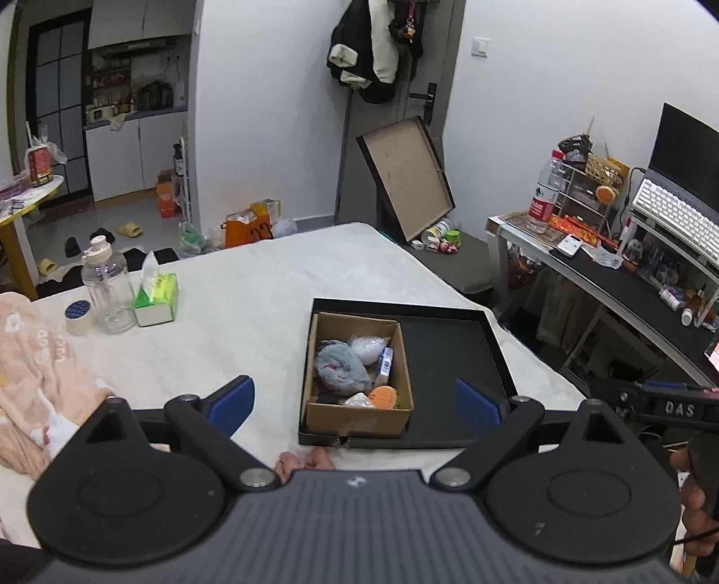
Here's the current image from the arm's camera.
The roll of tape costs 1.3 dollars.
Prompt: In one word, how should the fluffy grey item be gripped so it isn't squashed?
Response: Gently

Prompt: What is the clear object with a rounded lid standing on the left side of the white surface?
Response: It is a transparent jar or bottle.

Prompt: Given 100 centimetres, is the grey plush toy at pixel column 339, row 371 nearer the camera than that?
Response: yes

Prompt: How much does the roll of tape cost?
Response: 1.3 dollars

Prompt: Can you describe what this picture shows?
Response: A black gripper faces a white-covered surface holding an open box of small items, with a cluttered desk on the right and a kitchen area in the background.

